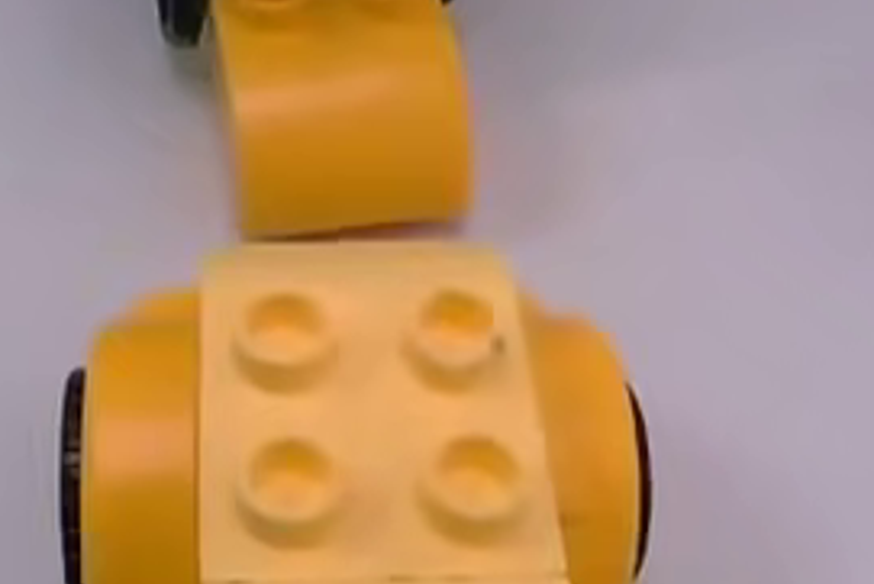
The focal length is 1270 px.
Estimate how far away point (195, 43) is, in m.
0.19
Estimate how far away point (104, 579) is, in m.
0.12
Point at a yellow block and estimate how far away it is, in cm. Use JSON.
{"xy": [340, 72], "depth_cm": 16.8}
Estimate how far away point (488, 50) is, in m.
0.21
